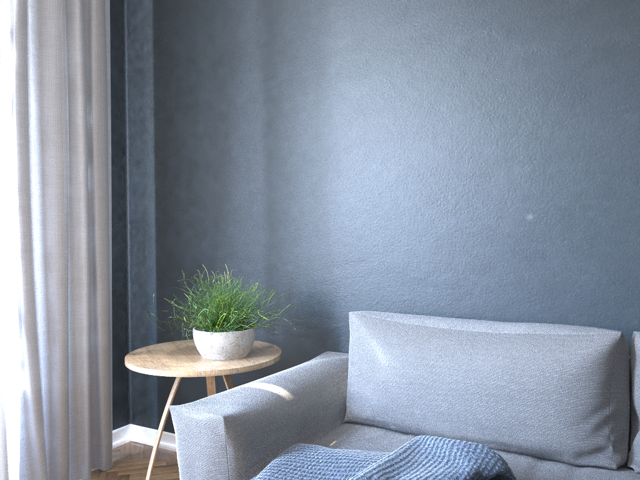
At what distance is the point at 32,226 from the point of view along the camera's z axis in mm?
2177

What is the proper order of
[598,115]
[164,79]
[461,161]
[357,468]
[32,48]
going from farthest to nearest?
[164,79]
[32,48]
[461,161]
[598,115]
[357,468]

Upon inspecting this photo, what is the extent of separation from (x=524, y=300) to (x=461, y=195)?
44 centimetres

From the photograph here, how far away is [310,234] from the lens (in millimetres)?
2356

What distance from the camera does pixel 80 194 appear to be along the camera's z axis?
93.0 inches

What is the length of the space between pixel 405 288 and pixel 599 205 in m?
0.74

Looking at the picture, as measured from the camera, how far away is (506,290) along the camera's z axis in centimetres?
198

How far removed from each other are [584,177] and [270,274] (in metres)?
1.31

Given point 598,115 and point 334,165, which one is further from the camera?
point 334,165

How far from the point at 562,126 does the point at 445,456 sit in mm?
1165

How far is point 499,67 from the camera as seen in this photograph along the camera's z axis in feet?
6.47

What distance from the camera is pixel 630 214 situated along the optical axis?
1788 millimetres

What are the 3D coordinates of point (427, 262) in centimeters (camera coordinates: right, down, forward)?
(41, 5, 211)

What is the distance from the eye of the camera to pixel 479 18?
200 centimetres

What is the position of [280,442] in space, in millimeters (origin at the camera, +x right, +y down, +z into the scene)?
(-115, 568, 1628)

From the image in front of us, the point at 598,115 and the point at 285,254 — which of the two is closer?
the point at 598,115

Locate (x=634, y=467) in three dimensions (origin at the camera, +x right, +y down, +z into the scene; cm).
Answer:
(86, 60, 152)

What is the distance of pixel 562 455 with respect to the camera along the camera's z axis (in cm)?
156

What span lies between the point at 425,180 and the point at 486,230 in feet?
0.97

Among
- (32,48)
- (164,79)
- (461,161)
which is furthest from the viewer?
(164,79)

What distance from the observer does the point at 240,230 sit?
2.53 metres

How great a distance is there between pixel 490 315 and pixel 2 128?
1931 millimetres

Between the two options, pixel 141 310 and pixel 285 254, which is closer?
pixel 285 254
